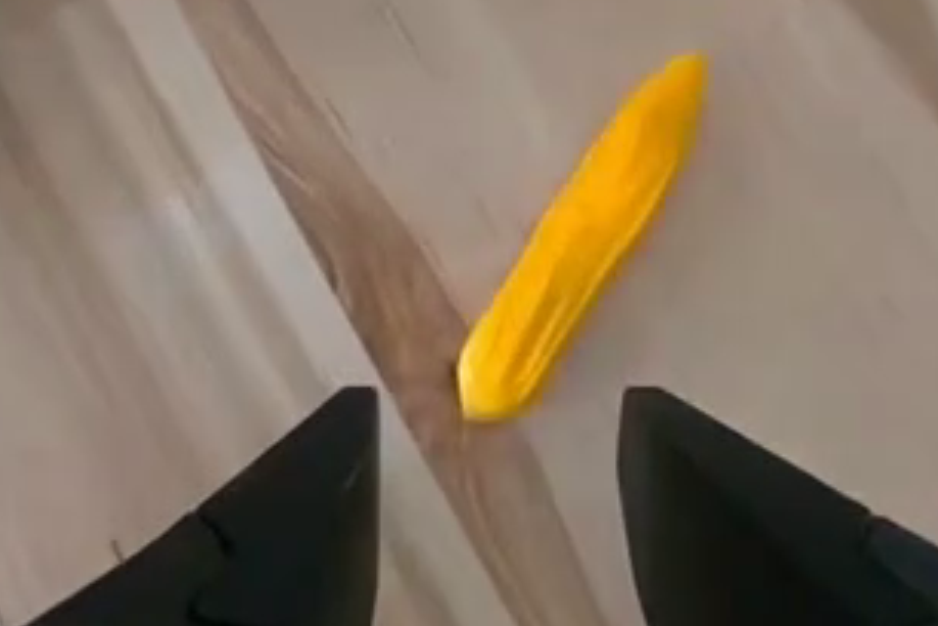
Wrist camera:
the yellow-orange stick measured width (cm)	1.4
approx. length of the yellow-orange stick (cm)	6.9
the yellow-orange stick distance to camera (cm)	14.6
